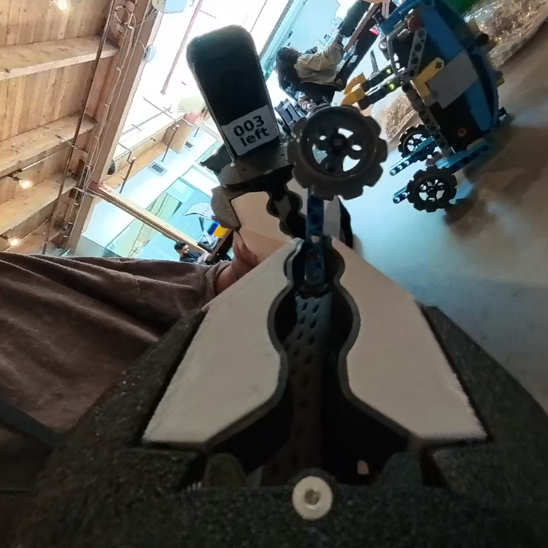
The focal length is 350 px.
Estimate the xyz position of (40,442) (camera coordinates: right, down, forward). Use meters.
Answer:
(-0.187, 0.139, 0.313)

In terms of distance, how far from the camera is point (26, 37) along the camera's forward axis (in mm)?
4058

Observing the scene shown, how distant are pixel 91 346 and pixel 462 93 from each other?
428 millimetres

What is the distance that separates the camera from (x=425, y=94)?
252 mm

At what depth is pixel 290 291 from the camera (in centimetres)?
10.3

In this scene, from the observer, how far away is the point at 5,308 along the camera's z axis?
39.9 centimetres

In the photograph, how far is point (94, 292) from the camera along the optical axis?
457 mm

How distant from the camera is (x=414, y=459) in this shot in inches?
2.22

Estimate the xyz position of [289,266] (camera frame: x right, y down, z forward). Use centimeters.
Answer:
(0.6, -0.2, 11.4)

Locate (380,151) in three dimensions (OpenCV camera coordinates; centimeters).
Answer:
(4.2, -4.8, 13.1)

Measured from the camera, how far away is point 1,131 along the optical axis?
4.540 meters

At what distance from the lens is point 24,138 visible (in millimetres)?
4885

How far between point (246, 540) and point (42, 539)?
0.101 feet

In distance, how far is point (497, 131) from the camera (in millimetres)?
272
